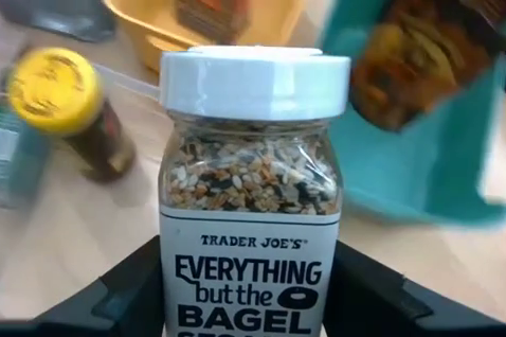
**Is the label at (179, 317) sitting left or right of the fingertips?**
From what I can see, left.

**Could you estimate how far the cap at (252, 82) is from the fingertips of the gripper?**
It measures 5.9 cm.

